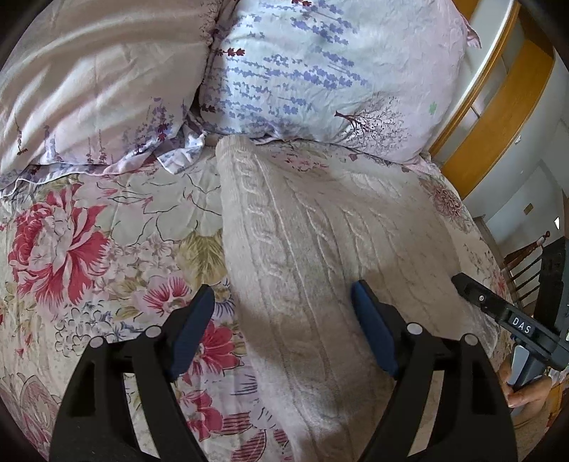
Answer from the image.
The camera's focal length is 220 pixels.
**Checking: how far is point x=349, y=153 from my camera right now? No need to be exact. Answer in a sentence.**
The depth of point x=349, y=153 is 30 cm.

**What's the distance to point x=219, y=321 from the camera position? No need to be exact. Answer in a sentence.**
In this image, the depth of point x=219, y=321 is roughly 12 cm.

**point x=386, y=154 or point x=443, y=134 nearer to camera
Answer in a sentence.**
Looking at point x=386, y=154 and point x=443, y=134, the camera sits closer to point x=386, y=154.

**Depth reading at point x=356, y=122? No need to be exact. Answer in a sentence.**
Measured from the camera, point x=356, y=122 is 24 cm away.

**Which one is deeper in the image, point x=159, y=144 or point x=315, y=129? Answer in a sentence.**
Between point x=315, y=129 and point x=159, y=144, the one lying at greater depth is point x=315, y=129.

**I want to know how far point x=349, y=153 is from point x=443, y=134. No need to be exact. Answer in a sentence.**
The real-world distance between point x=349, y=153 and point x=443, y=134 is approximately 50 cm.

